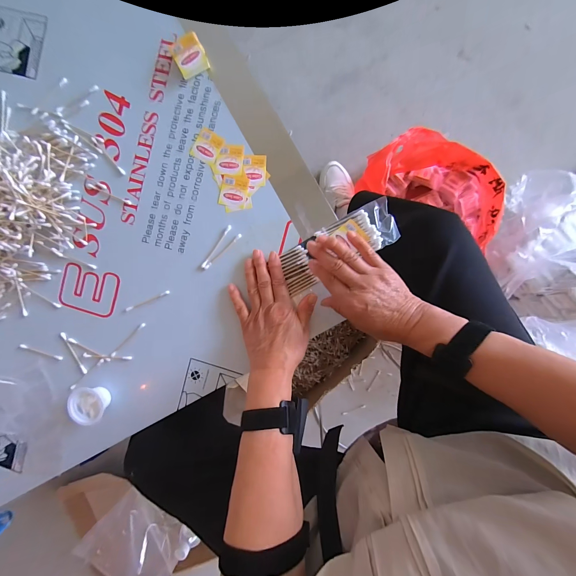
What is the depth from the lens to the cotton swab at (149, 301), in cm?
40.6
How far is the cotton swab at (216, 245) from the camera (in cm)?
39.3
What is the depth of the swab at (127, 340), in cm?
41.3
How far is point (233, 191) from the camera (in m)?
0.39
